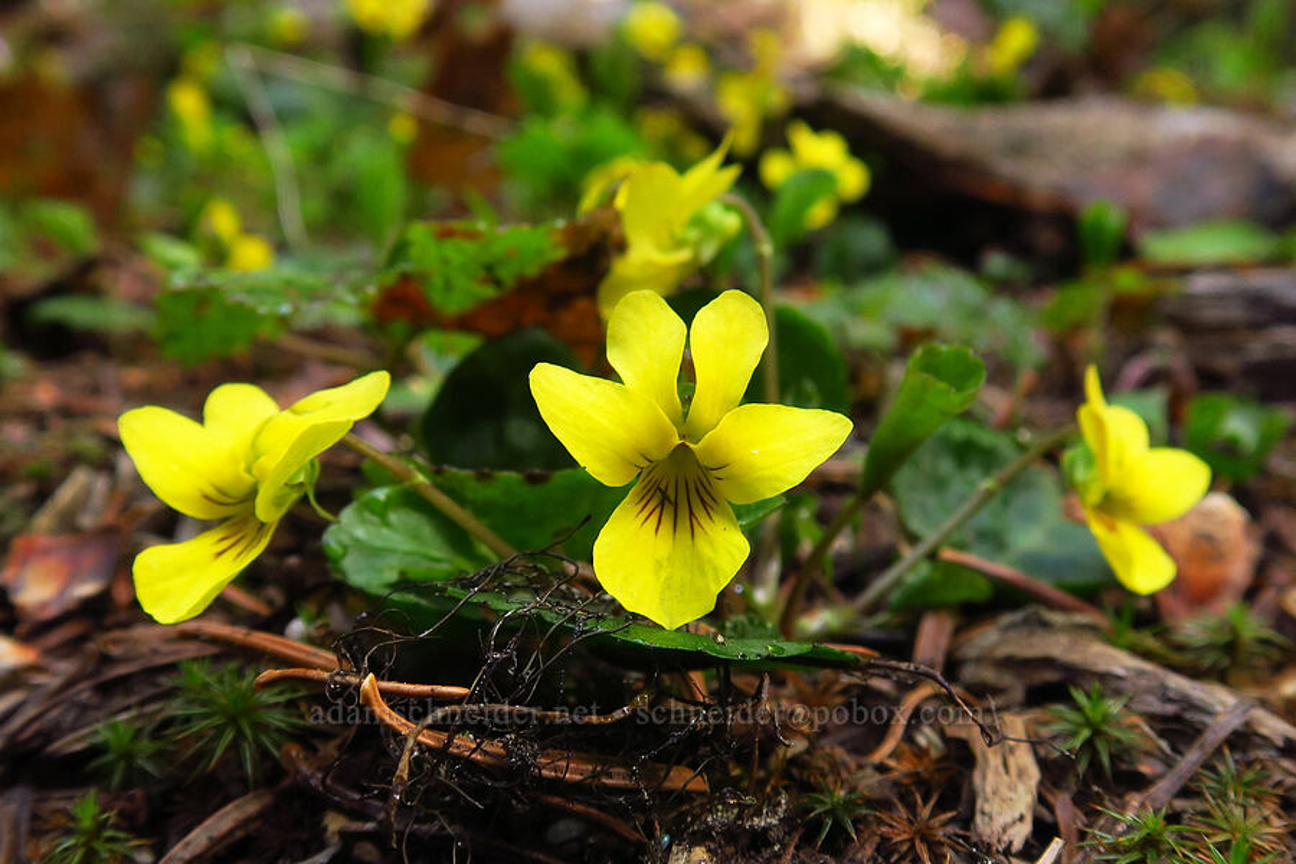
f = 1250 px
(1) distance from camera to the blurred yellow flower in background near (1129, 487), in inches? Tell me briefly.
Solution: Depth: 3 inches.
